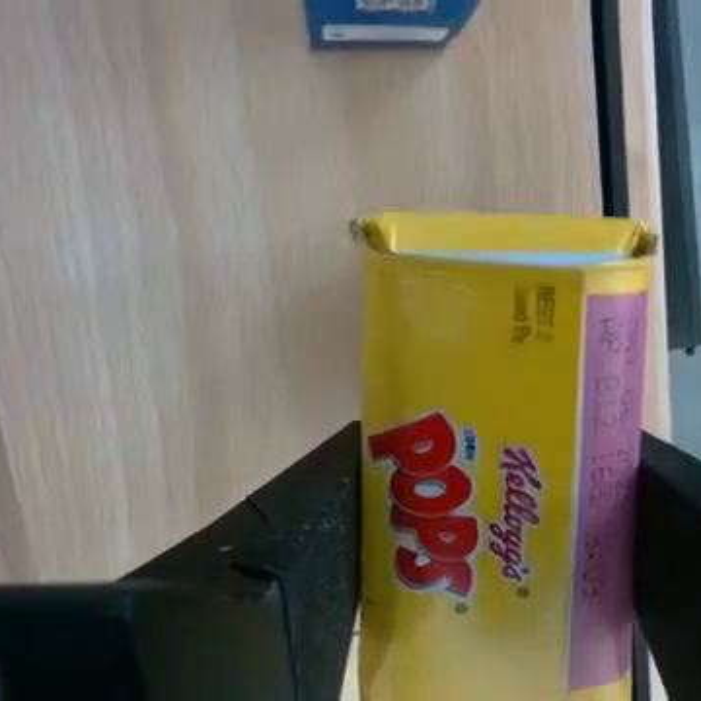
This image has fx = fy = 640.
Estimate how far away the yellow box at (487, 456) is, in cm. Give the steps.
Real size: about 3.7 cm
Edge pixels: (363, 456), (639, 456)
Size in pixels = 639 - 363 = 276 px
Depth = focal length * real size / size in pixels = 640 * 3.7 / 276 = 8.6 cm
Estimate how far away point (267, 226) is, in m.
0.193
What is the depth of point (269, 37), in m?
0.185
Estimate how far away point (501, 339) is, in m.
0.080
